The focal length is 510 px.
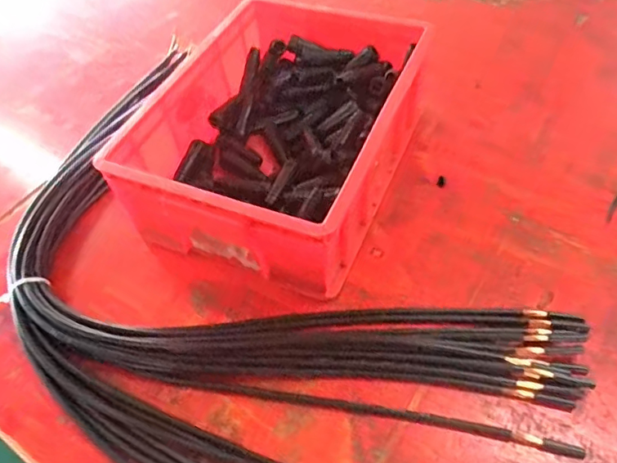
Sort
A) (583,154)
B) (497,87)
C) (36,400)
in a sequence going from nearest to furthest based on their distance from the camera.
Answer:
(36,400) < (583,154) < (497,87)

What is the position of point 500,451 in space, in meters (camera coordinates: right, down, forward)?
(0.190, 0.217, 0.503)

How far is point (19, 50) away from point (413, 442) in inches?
43.63

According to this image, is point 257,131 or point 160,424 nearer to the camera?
point 160,424

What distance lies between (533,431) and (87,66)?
35.66 inches

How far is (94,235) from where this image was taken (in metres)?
0.688

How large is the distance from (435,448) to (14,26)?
1142mm

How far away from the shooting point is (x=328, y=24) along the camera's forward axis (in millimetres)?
781

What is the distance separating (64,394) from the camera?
564 millimetres

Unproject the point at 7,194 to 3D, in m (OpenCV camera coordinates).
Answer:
(-0.441, -0.054, 0.752)

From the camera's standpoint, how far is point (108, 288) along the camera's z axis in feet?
2.132

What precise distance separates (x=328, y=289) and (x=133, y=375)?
0.240 metres

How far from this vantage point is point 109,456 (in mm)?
532

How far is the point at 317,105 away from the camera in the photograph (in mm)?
752

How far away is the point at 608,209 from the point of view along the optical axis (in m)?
0.669

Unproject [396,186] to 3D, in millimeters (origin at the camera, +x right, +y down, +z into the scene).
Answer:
(123, -63, 710)

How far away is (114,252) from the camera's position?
674 mm

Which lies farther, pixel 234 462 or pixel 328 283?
pixel 328 283

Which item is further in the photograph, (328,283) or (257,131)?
(257,131)

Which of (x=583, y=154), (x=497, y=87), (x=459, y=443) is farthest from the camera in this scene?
(x=497, y=87)

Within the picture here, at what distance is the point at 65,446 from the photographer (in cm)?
54.3

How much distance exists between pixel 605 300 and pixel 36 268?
68.4cm

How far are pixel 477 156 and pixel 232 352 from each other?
1.450 feet
